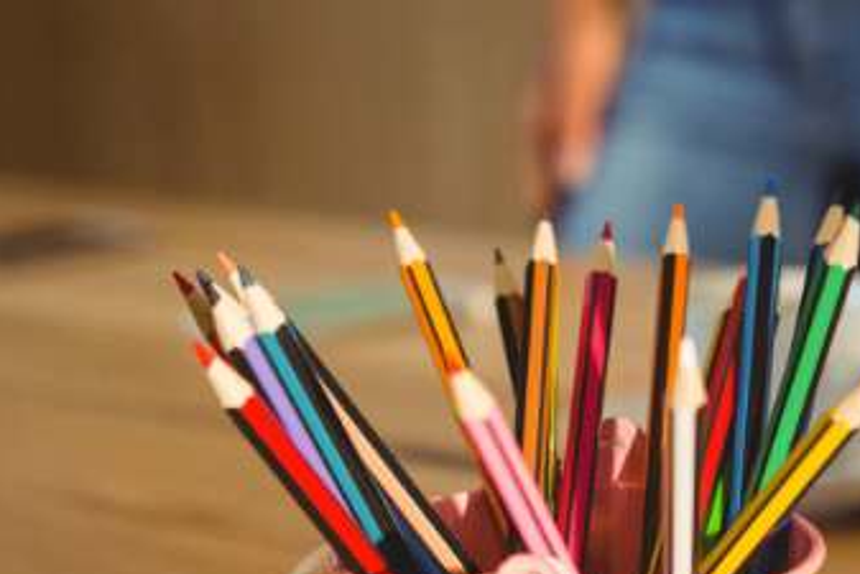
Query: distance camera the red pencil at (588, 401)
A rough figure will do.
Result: 765 millimeters
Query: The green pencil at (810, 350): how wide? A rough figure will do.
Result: 8 millimeters
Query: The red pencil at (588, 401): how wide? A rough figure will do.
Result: 8 millimeters
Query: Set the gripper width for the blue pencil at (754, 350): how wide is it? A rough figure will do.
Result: 8 millimeters
